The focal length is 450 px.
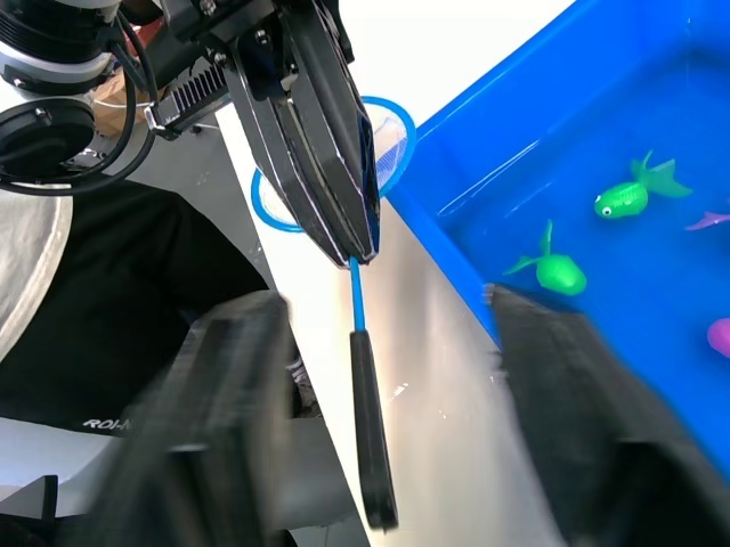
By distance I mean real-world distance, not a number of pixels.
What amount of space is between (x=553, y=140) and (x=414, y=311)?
133 mm

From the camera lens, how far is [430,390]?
0.802ft

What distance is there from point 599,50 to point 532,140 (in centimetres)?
5.8

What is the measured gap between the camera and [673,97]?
0.25 m

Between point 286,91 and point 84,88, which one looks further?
point 84,88

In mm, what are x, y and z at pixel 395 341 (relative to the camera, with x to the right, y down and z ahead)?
(18, 42, 268)

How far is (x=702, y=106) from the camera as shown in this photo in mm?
236

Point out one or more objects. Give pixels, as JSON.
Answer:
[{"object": "net", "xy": [355, 287]}]

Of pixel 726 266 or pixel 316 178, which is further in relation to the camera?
pixel 726 266

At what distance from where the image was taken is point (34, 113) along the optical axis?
239 mm

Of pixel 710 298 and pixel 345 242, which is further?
pixel 710 298

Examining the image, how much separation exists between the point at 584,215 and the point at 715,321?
3.10 inches

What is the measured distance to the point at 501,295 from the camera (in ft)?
0.30

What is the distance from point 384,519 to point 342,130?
0.314 feet

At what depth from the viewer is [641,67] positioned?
26.3 centimetres

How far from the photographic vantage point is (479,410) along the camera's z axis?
0.23 metres

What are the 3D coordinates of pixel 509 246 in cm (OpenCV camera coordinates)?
(8.1, -1.3, 24.9)

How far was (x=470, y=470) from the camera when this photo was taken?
21.5 centimetres
